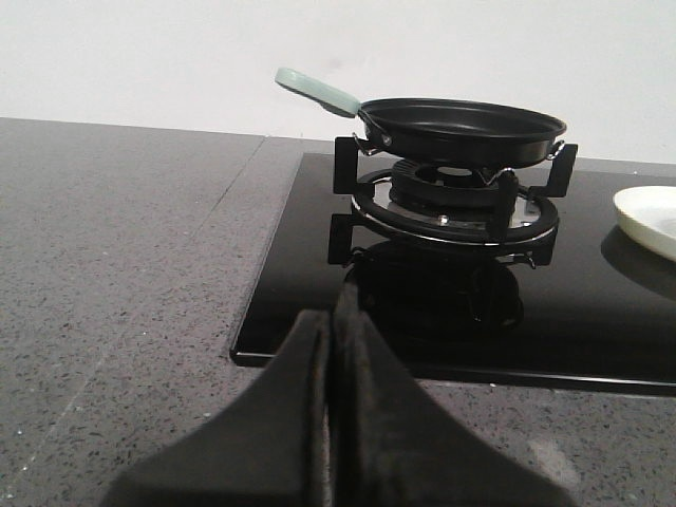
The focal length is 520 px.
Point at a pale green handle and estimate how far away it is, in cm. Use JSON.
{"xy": [334, 100], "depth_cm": 35.8}
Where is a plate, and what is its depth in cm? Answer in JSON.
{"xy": [646, 208], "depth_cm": 47.6}
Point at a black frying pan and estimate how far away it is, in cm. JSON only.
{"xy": [499, 126], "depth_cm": 49.0}
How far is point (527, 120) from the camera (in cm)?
46.8
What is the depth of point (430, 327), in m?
0.288
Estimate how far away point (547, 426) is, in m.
0.226
